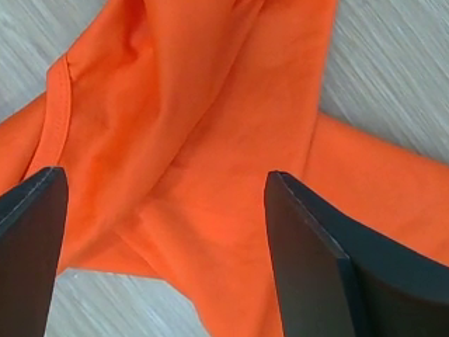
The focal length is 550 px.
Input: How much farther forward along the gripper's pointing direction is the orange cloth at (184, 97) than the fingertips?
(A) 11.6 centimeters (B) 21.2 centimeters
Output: A
